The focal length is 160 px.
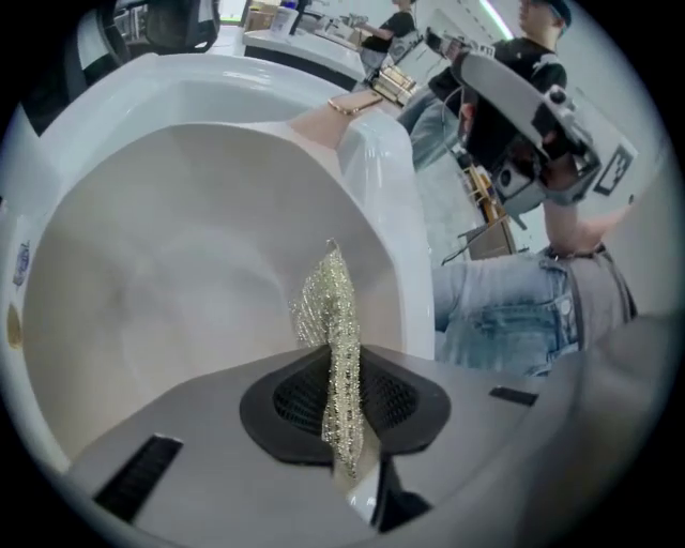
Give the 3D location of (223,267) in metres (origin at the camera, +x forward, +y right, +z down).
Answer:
(0.144, -0.120, -0.003)

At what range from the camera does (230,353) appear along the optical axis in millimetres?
134

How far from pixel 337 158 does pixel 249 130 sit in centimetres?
7.5

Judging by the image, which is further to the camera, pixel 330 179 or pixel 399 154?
pixel 399 154

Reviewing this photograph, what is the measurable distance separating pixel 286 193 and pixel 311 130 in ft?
0.196

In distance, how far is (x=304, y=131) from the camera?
4.28 inches

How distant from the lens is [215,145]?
0.306 feet

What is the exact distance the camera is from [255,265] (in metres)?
0.162

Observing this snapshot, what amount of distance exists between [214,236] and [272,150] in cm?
10.3

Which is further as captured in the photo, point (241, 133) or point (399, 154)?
point (399, 154)

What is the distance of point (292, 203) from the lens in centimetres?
13.2

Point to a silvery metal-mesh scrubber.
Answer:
[334, 332]

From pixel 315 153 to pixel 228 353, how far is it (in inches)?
7.84

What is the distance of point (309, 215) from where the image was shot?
132 millimetres

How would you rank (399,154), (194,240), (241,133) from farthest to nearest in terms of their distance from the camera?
(399,154), (194,240), (241,133)

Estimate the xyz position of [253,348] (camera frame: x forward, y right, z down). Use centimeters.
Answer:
(14.6, -9.1, 8.2)

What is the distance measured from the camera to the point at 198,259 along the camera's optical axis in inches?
5.20

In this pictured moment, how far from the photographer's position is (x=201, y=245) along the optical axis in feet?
0.439
